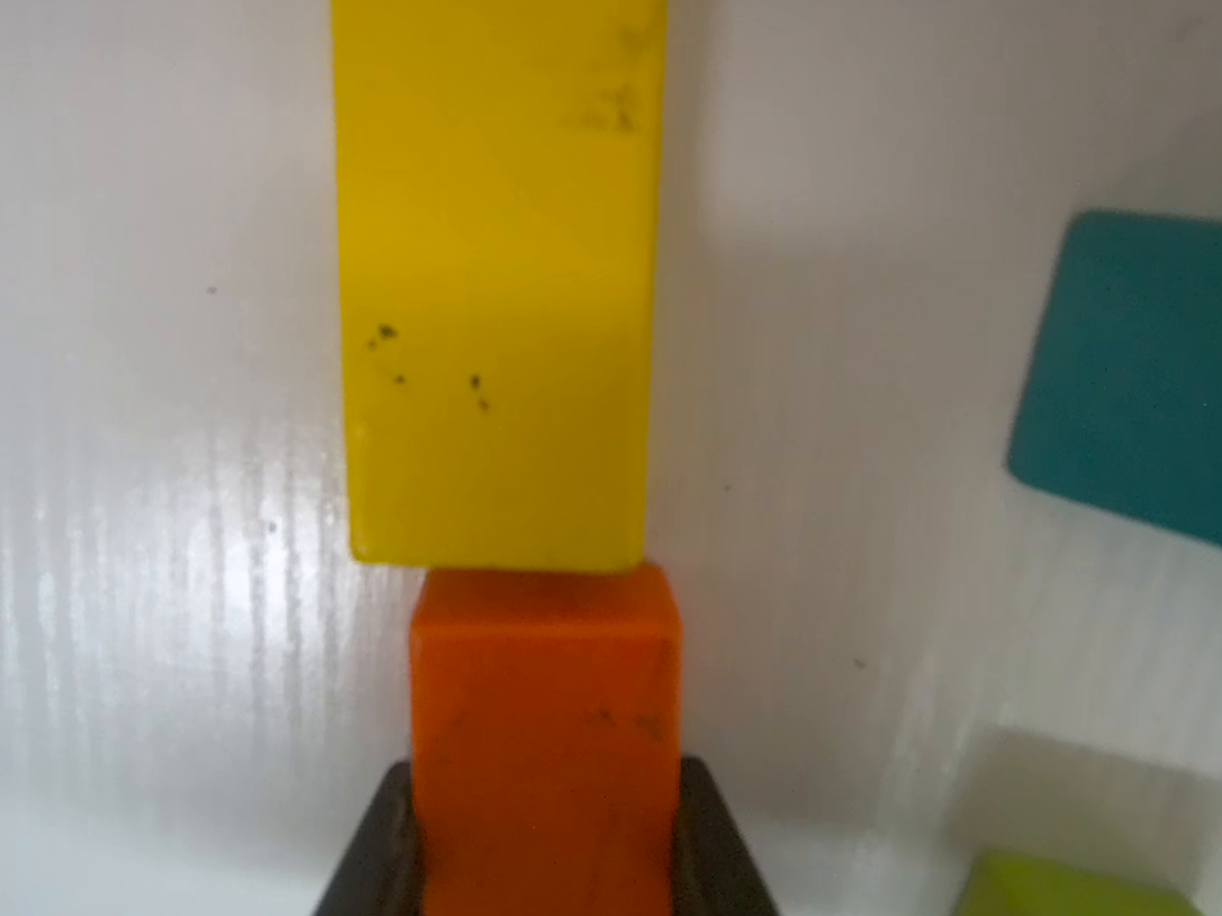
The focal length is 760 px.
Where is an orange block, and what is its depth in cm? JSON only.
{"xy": [545, 654], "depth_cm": 7.7}
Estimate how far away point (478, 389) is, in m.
0.074
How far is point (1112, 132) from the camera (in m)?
0.085
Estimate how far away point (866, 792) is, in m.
0.103
